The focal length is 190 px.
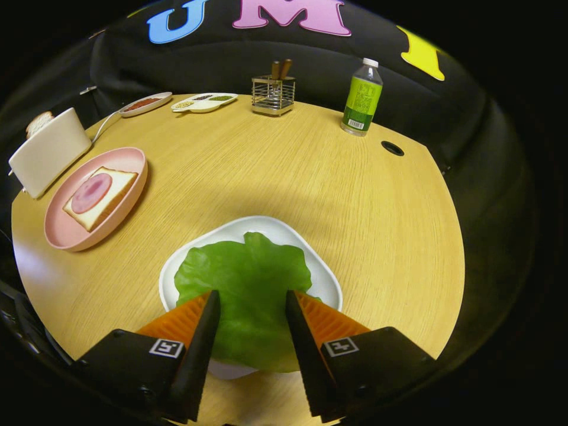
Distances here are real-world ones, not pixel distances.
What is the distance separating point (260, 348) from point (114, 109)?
1.280 meters

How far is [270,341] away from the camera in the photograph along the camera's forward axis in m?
0.111

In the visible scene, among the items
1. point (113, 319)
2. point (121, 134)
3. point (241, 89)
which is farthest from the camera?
point (241, 89)

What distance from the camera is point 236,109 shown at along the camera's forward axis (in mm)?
420

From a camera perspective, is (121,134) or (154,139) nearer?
(154,139)

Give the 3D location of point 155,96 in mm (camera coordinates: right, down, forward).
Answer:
(-466, -535, 487)

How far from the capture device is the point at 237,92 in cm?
53.0

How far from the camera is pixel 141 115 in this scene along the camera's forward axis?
446 mm

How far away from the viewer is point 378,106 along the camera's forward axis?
467 millimetres

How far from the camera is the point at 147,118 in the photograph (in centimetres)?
41.6

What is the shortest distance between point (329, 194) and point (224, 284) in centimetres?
16.6

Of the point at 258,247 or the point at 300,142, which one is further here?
the point at 300,142

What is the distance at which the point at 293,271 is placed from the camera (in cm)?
15.1

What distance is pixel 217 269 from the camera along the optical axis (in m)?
0.142

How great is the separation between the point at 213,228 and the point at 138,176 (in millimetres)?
129

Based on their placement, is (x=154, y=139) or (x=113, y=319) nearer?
(x=113, y=319)

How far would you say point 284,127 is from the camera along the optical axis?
1.144 feet

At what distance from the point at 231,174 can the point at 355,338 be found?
0.776 feet

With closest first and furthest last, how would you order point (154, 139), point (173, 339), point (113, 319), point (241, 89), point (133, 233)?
point (173, 339) → point (113, 319) → point (133, 233) → point (154, 139) → point (241, 89)

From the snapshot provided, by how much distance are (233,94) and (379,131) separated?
1.333 feet

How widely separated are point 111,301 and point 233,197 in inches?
7.66

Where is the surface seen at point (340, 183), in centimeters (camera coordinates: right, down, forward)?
(7.5, -4.4, 24.6)

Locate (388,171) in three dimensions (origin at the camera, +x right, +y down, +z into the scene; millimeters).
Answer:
(175, -79, 283)
